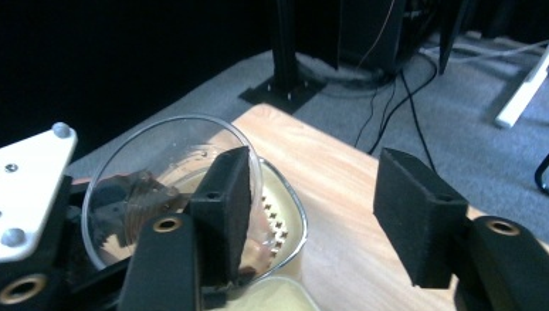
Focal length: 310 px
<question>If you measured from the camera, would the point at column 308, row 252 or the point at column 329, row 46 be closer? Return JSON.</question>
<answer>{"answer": "point at column 308, row 252"}</answer>
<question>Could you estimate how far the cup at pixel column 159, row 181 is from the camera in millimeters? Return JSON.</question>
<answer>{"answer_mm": 203}</answer>
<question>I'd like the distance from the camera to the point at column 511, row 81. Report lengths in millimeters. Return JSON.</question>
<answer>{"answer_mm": 1534}</answer>
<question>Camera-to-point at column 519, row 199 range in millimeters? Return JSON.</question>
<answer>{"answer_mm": 1085}</answer>
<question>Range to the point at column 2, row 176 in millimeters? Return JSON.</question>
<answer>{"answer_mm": 138}</answer>
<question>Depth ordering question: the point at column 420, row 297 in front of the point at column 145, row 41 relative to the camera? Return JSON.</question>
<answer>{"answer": true}</answer>
